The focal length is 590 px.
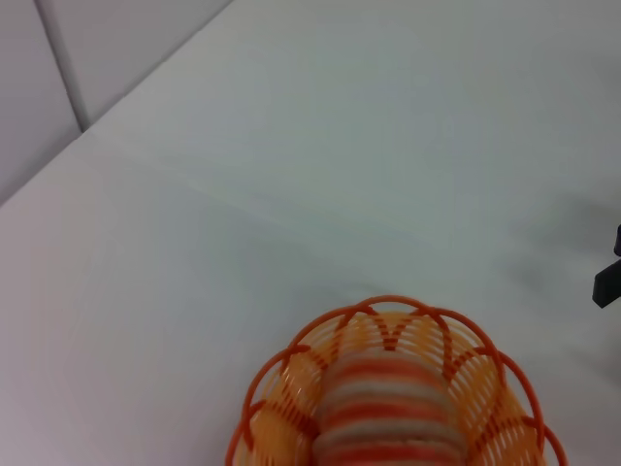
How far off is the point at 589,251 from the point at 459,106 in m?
0.146

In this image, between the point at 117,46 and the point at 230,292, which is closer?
the point at 230,292

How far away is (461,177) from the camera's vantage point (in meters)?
0.397

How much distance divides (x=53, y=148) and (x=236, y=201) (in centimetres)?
12.7

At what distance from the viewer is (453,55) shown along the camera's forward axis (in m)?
0.481

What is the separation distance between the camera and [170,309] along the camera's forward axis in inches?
12.87

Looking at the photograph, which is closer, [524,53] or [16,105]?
[16,105]

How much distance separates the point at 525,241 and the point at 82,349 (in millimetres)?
262

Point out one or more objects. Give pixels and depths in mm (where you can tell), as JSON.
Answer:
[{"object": "bread", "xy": [388, 408]}, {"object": "basket", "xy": [388, 301], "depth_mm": 332}]

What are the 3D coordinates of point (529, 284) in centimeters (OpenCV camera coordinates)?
(13.0, 2.8, 34.4)

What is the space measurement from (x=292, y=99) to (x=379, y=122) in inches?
2.68

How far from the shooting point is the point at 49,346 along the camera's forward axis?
0.311m

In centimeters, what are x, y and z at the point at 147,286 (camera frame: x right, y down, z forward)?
(-8.9, 2.9, 33.6)

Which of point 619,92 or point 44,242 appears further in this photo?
point 619,92

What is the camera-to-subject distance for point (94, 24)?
380 millimetres

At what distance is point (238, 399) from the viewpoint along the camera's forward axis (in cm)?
29.5

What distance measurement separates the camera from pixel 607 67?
0.477m

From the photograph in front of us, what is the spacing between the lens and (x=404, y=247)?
358 millimetres
